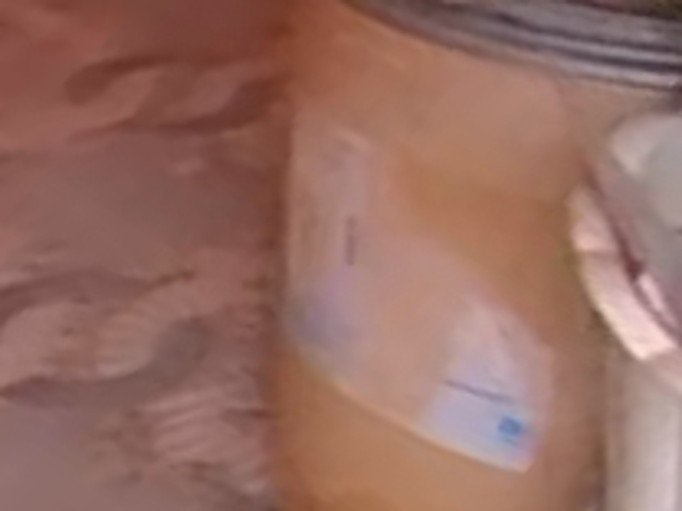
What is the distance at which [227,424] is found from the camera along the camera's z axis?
4.108 ft

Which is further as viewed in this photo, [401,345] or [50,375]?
[50,375]

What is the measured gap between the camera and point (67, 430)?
1248 millimetres

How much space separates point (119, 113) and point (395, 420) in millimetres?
728

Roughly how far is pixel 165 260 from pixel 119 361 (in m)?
0.136

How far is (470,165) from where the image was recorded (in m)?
0.918

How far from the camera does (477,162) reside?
91.5 cm

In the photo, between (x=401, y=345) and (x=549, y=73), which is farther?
(x=401, y=345)

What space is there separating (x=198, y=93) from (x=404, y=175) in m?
0.726

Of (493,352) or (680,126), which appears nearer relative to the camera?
(680,126)

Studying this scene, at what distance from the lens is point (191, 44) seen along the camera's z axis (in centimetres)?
172.8

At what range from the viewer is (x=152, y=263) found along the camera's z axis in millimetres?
1435

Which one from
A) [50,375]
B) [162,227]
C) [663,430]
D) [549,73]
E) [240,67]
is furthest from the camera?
[240,67]

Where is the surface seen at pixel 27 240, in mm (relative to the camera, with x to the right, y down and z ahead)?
(-226, -11, 1479)

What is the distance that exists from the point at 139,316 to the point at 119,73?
37.2 cm

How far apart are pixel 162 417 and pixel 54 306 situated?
0.160 m

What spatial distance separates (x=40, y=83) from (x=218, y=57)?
163 millimetres

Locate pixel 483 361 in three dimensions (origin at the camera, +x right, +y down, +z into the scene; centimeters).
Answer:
(6.7, 5.0, 95.5)

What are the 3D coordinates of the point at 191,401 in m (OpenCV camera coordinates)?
(-0.093, 0.091, 1.275)

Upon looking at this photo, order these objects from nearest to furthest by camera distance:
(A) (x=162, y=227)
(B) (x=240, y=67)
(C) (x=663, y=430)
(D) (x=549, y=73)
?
(C) (x=663, y=430) → (D) (x=549, y=73) → (A) (x=162, y=227) → (B) (x=240, y=67)

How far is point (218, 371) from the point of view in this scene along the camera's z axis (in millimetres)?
1311

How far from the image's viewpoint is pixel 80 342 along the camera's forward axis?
1.336 metres

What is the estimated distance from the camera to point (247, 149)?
5.115 feet
